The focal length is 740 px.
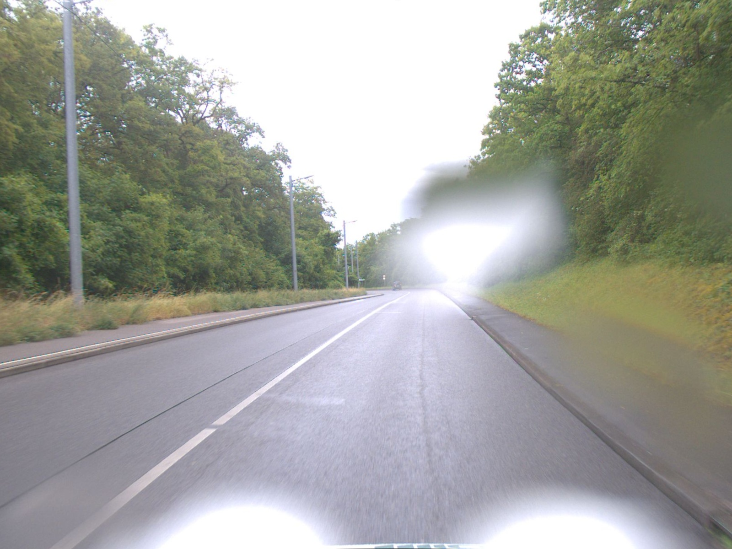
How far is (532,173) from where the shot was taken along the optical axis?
48141 mm

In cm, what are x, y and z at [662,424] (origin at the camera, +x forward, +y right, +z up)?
(679, 276, -133)

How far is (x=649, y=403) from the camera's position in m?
7.87

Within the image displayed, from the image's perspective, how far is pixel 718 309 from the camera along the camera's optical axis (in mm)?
14877

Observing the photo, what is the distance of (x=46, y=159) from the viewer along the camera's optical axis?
29793 mm

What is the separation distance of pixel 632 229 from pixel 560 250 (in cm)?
1599

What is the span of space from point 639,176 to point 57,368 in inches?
859

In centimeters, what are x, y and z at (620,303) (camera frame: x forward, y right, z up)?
(2100, 731, -79)

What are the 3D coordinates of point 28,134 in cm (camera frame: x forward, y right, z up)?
(2858, -1284, 509)

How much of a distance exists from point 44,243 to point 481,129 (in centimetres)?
4597

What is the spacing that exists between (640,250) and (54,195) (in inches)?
820

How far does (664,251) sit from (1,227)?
20.4 m

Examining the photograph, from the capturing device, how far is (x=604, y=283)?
1013 inches

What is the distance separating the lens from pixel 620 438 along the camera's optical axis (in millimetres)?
6421

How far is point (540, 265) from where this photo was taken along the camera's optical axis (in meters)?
47.3

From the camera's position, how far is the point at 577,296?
26.7 m

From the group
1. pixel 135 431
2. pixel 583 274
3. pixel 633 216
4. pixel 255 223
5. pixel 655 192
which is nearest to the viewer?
pixel 135 431

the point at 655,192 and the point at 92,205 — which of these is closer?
the point at 655,192

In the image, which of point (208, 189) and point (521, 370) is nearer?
point (521, 370)

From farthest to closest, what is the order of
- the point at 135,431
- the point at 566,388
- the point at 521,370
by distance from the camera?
1. the point at 521,370
2. the point at 566,388
3. the point at 135,431

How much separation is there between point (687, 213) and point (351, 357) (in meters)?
13.8

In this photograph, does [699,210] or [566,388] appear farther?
[699,210]

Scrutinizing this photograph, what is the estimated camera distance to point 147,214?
3168cm
